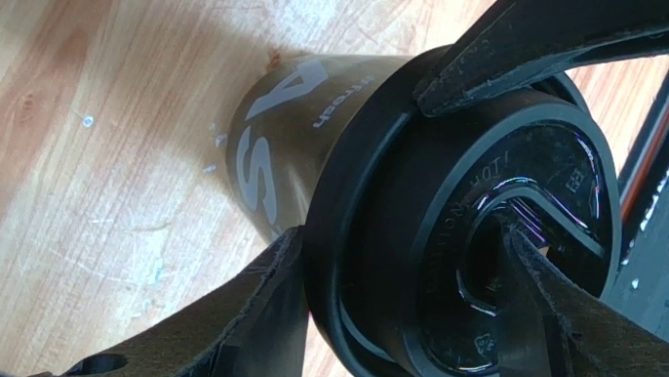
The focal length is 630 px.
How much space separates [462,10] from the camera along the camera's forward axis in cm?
24.7

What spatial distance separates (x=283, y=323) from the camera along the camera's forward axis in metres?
0.11

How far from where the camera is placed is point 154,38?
0.636 ft

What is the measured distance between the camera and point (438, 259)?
126 millimetres

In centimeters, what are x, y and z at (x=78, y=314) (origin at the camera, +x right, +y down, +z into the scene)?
(-7.9, 3.9, 20.7)

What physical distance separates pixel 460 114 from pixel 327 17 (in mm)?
107

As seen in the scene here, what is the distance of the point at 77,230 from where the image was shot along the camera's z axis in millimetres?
200

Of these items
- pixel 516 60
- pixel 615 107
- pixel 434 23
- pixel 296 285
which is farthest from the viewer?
pixel 615 107

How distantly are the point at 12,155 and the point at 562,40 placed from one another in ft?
0.52

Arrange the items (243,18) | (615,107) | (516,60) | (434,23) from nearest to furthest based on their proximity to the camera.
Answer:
(516,60), (243,18), (434,23), (615,107)

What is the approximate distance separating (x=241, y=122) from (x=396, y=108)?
0.09 metres

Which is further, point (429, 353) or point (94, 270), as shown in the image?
point (94, 270)

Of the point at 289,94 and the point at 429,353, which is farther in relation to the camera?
the point at 289,94

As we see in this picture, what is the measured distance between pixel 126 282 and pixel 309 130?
92 mm

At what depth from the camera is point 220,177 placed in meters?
0.22

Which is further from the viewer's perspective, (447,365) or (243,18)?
(243,18)

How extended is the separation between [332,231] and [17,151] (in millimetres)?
107

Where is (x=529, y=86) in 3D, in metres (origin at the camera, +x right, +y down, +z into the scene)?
(0.044, -0.023, 0.137)

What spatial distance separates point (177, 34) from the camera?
197 millimetres

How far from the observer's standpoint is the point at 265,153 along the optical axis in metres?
0.18

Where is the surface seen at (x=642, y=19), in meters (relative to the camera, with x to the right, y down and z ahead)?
(0.034, -0.019, 0.065)

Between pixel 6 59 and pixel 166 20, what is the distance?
44 millimetres

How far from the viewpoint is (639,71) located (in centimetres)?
31.4
